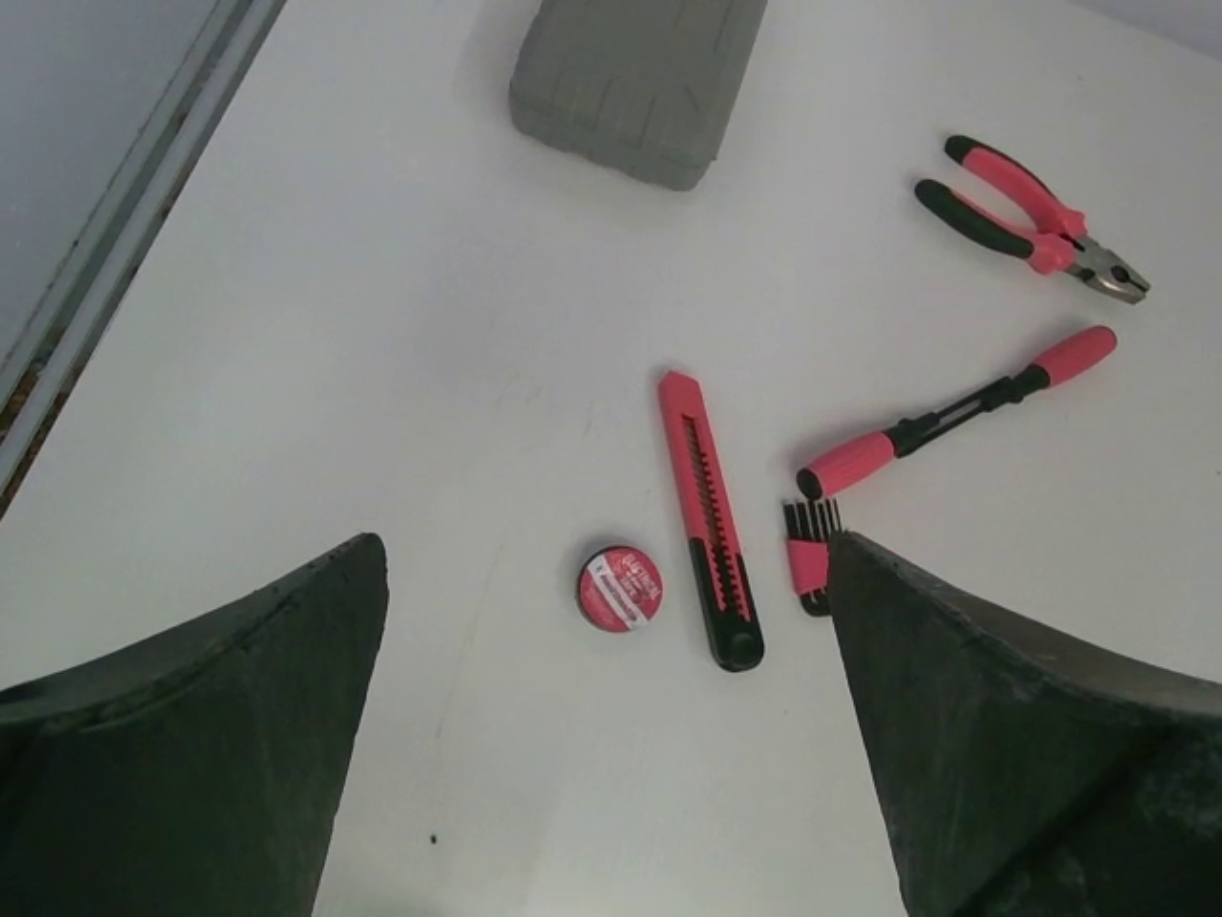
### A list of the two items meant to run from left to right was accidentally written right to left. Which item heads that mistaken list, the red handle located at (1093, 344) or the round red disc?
The red handle.

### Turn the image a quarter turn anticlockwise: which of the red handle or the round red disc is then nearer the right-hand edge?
The round red disc.

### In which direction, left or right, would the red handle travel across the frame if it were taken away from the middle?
Right.

